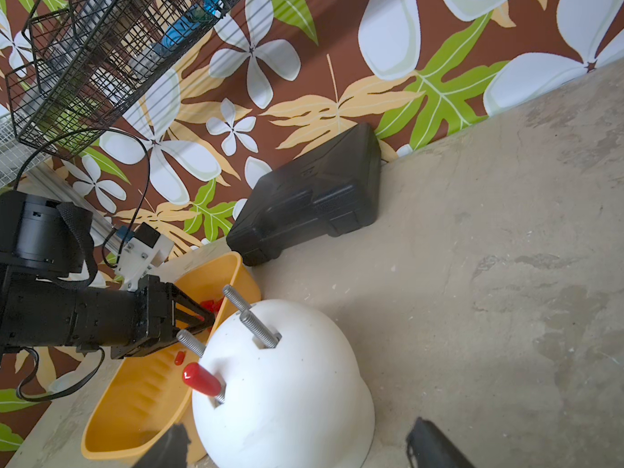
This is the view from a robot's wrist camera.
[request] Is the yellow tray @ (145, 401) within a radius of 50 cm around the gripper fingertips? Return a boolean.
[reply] true
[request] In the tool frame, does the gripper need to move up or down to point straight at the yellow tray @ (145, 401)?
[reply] down
